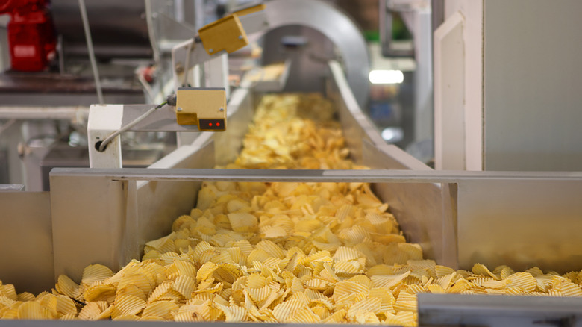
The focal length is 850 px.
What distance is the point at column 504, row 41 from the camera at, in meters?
Roughly 1.497 meters.

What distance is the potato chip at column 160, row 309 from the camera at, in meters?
Roughly 1.178 meters.

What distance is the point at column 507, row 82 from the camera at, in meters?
Roughly 1.503 meters.

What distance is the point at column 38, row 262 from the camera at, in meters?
Roughly 1.306 meters.

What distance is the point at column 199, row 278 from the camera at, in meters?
Roughly 1.267 meters.

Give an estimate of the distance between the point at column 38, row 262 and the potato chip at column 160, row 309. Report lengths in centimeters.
That's roughly 24.8 centimeters.

